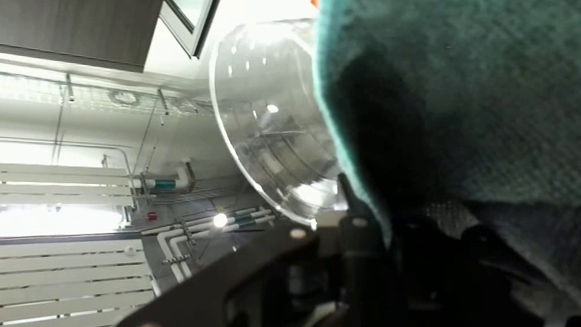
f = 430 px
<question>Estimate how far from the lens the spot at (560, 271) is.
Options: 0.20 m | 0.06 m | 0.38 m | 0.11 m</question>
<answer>0.11 m</answer>
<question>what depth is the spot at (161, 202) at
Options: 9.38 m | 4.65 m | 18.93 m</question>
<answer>4.65 m</answer>
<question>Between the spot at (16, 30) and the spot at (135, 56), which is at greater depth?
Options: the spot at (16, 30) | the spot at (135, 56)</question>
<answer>the spot at (135, 56)</answer>
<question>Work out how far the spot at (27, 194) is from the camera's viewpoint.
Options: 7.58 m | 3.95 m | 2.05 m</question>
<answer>3.95 m</answer>
